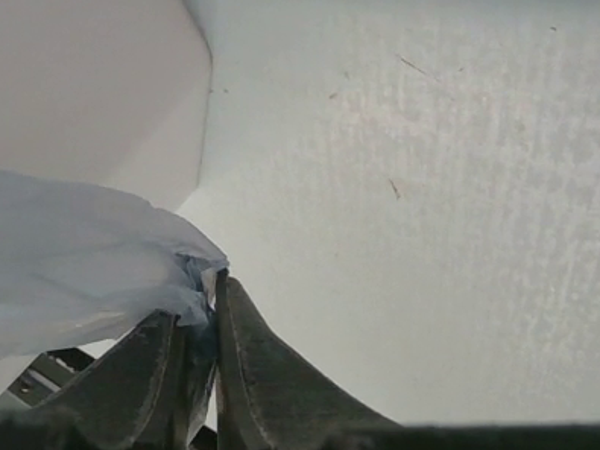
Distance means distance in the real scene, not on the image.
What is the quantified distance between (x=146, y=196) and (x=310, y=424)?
146mm

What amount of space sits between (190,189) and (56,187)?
0.089 m

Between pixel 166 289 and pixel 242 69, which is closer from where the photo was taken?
pixel 166 289

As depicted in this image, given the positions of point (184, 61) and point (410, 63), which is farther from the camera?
point (184, 61)

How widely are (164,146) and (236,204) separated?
0.169 ft

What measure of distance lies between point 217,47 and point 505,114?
0.292ft

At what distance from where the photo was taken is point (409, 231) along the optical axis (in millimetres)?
207

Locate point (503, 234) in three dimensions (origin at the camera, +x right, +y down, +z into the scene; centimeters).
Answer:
(5.5, 0.3, 18.9)

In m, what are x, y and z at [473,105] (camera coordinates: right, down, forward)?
(0.042, -0.030, 0.170)

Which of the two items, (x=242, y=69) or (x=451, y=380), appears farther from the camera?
(x=451, y=380)

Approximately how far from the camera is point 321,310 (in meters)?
0.256

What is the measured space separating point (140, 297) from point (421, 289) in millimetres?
112

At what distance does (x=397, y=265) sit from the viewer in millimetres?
219

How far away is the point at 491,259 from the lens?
0.644ft

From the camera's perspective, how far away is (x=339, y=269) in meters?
0.236

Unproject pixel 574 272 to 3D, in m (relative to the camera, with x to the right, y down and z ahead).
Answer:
(0.071, 0.012, 0.184)

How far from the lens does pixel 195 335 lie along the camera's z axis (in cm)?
11.8

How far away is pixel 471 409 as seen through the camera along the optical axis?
24.1 cm

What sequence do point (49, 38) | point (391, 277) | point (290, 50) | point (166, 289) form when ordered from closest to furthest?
point (166, 289) < point (49, 38) < point (290, 50) < point (391, 277)

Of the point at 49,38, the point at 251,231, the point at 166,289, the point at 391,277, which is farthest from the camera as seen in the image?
the point at 251,231

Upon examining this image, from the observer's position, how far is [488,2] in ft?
0.503

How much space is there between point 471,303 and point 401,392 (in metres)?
0.063

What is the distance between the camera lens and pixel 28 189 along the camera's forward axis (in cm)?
14.9
